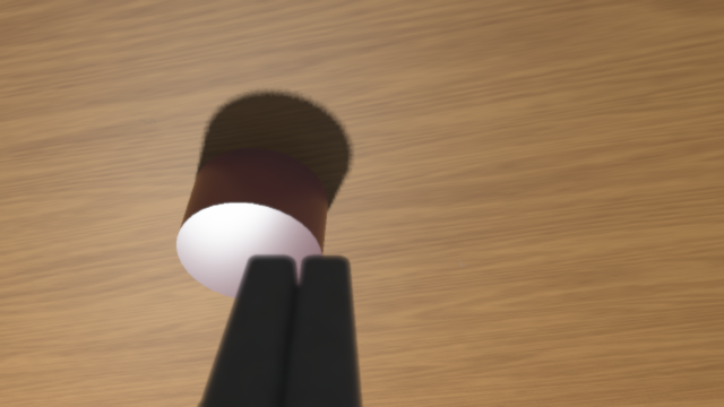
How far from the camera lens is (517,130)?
8.16 inches

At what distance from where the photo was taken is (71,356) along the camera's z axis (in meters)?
0.30

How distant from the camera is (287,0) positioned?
0.18m

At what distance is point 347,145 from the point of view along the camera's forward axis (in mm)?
214

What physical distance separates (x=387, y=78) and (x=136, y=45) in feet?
0.23

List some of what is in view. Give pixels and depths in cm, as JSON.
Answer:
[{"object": "cylinder", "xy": [250, 216], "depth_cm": 20.1}]

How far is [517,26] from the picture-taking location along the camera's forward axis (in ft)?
0.60

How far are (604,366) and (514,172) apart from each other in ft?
0.40

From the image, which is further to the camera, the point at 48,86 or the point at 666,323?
the point at 666,323

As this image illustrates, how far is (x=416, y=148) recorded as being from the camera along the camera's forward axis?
21.3 centimetres

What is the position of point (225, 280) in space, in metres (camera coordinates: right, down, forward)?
(-0.044, 0.025, 0.222)

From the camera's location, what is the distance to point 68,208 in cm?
23.7

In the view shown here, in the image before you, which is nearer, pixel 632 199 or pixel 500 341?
pixel 632 199

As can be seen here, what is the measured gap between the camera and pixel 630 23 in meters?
0.18

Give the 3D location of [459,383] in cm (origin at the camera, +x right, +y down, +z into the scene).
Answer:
(4.4, 8.1, 30.6)

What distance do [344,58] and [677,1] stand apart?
88 mm

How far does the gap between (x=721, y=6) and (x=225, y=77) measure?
135 millimetres

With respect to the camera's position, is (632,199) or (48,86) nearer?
(48,86)
